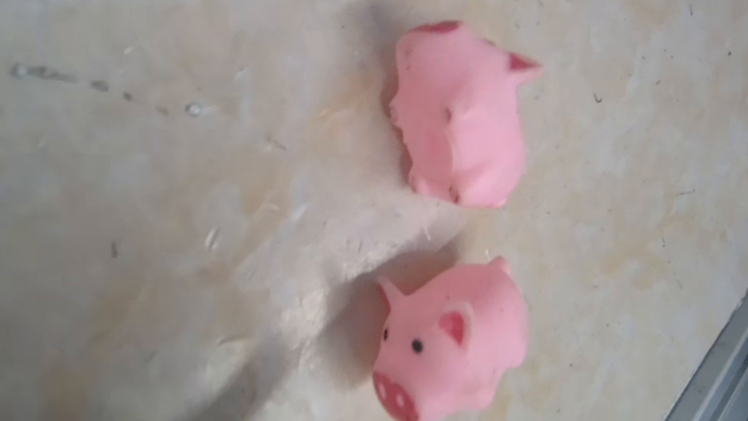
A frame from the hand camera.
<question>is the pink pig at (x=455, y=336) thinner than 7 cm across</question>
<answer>Yes</answer>
